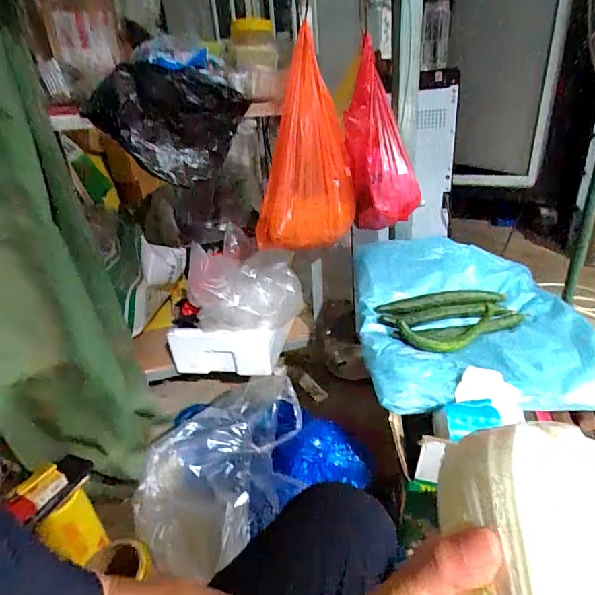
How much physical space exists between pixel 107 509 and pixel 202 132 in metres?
0.902

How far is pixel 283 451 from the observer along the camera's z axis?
0.851m

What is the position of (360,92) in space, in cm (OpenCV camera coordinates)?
(14.0, -45.6, 89.8)

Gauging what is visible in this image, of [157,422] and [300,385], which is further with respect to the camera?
[300,385]

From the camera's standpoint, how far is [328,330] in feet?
4.915

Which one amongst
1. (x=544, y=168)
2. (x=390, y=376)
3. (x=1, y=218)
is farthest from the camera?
(x=544, y=168)

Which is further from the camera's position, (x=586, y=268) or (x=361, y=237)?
(x=586, y=268)

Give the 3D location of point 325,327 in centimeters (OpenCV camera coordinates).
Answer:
(10.4, 11.1, 149.8)

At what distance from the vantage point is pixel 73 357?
3.067ft

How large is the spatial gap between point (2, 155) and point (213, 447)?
0.715 metres

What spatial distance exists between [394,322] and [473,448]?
61.5 centimetres

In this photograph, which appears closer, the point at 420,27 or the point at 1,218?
the point at 1,218

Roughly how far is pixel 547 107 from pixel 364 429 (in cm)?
174.5

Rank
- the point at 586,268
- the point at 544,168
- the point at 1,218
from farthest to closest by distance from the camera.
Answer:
the point at 544,168 > the point at 586,268 > the point at 1,218

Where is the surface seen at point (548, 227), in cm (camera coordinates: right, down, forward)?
(126.9, -35.2, 204.1)

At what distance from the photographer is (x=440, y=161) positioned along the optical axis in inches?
44.76

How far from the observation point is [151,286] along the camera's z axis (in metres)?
1.244

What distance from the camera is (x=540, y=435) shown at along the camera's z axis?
0.736ft

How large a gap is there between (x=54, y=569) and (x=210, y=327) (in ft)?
2.489

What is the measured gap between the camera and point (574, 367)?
2.396 ft

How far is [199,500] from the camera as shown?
2.716 ft

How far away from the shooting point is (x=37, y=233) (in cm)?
85.0

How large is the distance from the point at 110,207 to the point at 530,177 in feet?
7.241
